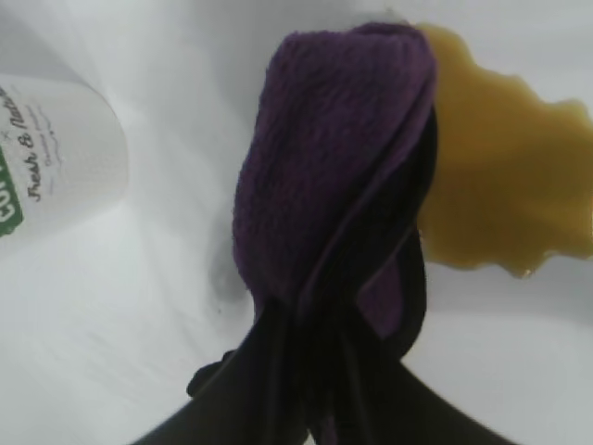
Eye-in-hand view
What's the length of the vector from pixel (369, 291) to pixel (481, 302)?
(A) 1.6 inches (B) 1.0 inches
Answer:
A
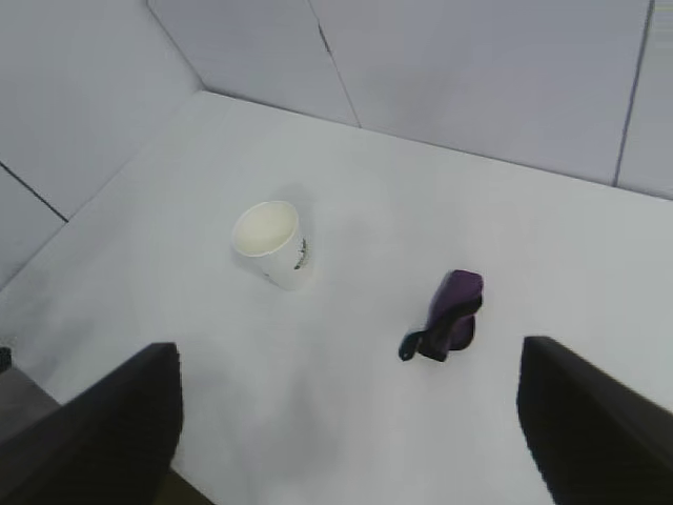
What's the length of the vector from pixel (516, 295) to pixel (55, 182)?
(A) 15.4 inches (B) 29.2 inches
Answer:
B
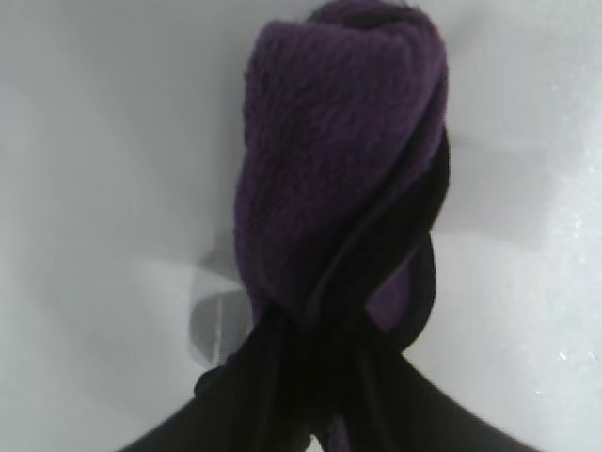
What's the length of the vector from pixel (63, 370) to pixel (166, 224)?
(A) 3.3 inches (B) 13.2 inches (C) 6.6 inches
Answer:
A
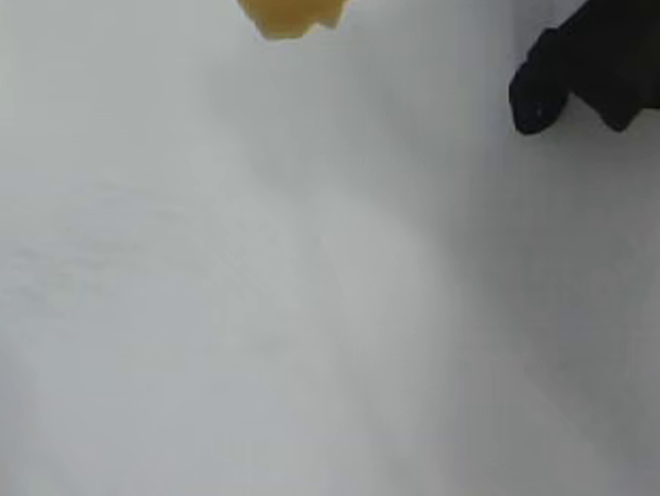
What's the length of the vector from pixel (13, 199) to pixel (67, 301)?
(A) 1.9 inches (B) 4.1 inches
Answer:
A
